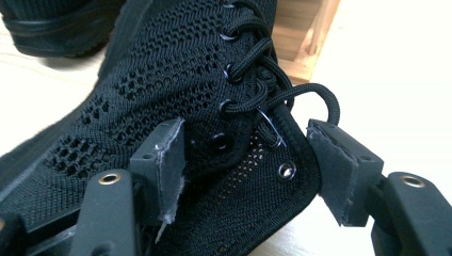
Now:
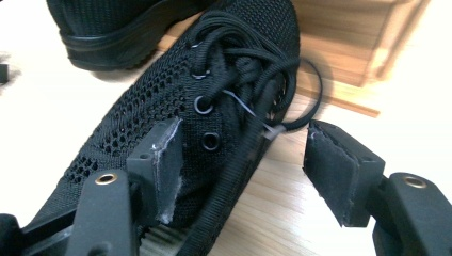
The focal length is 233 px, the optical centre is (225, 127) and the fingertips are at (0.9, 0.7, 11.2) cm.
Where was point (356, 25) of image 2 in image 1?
[293, 11]
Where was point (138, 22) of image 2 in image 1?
[86, 9]
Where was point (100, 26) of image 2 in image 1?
[45, 10]
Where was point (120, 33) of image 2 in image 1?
[68, 19]
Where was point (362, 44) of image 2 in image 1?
[298, 27]
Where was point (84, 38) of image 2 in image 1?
[28, 23]
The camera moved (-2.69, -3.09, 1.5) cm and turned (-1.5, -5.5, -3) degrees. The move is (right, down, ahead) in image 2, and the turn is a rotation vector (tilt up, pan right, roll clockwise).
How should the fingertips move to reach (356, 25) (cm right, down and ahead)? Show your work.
Match in image 1: (293, 11)
Lens distortion: small
Corrected for the turn = (293, 11) rotated by (1.5, 5.5, 3) degrees = (326, 4)
Disparity in x = 326 - 356 = -30 px
Pixels from centre = 326 - 225 = 101 px
Depth = (focal length * move right - pixels from centre * move ahead) / disparity = (233 * (-2.69) - 101 * 1.5) / (-30) = (-626.77 - 151.5) / (-30) = -778.27 / (-30) = 25.9 cm
Right of the camera: about 14.7 cm
Down from the camera: about -11.6 cm
From the fingertips = (right, down, depth) - fingertips = (14.7, -11.6, 25.9) - (0.9, 0.7, 11.2) = (13.8, -12.3, 14.7) cm
Between the fingers? no
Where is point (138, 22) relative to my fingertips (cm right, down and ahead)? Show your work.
Match in image 1: (86, 9)
Lens distortion: small
Corrected for the turn = (86, 9) rotated by (1.5, 5.5, 3) degrees = (119, 1)
Disparity in y = 1 - 22 = -21 px
Pixels from centre = 1 - 127 = -126 px
Depth = (focal length * move down - pixels from centre * move ahead) / disparity = (233 * (-3.09) - (-126) * 1.5) / (-21) = (-719.97 - (-189)) / (-21) = -530.97 / (-21) = 25.3 cm
Right of the camera: about -9.6 cm
Down from the camera: about -11.5 cm
From the fingertips = (right, down, depth) - fingertips = (-9.6, -11.5, 25.3) - (0.9, 0.7, 11.2) = (-10.5, -12.2, 14.1) cm
Between the fingers? no
